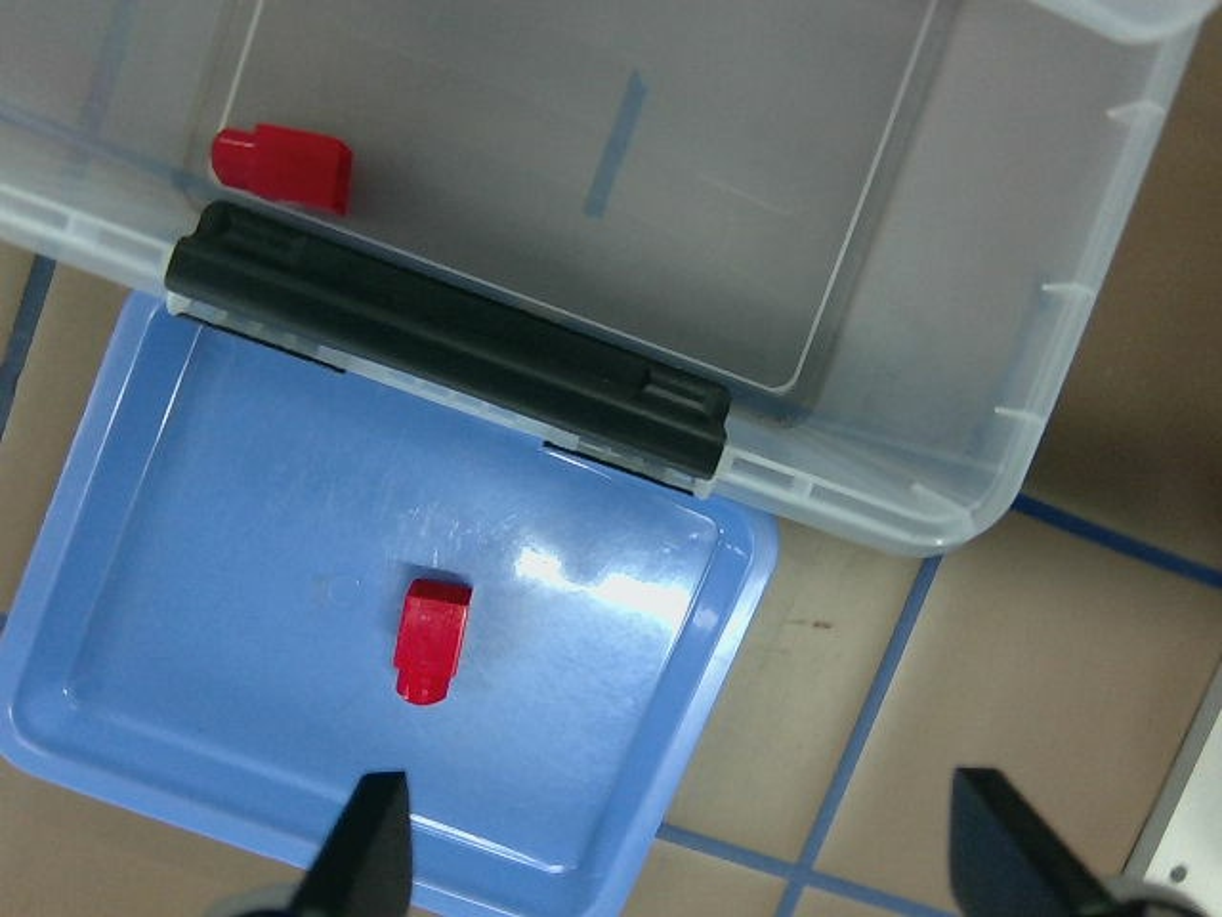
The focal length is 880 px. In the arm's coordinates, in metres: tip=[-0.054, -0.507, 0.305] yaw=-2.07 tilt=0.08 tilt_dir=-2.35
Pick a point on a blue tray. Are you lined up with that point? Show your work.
Blue tray: pixel (230, 575)
Going straight down, the gripper lands at: (593, 498)
Offset right in the image: about -0.184 m
Offset up in the image: about -0.034 m
Image right, in the arm's axes = (cos(yaw), sin(yaw)) = (cos(-2.07), sin(-2.07)) = (-0.479, -0.878)
Image up, in the arm's axes = (-sin(yaw), cos(yaw)) = (0.878, -0.479)
Move = offset right * image right + offset up * image up = -0.184 * (-0.479, -0.878) + (-0.034) * (0.878, -0.479) = (0.058, 0.178) m
Target = tip + move = (-0.054, -0.507) + (0.058, 0.178) = (0.004, -0.329) m
Length of the move = sqrt(0.058^2 + 0.178^2) = 0.187 m
Lined up (within 0.02 m)? 0.187 >= 0.02, so no
